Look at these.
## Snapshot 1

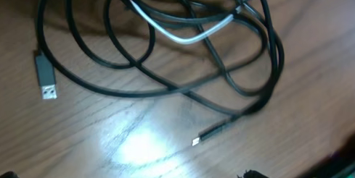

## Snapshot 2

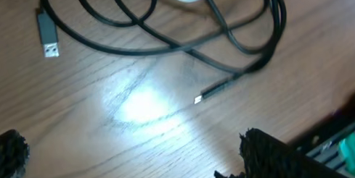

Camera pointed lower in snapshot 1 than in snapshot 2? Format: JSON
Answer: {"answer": "no"}
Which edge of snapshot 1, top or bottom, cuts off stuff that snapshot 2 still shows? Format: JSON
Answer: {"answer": "bottom"}
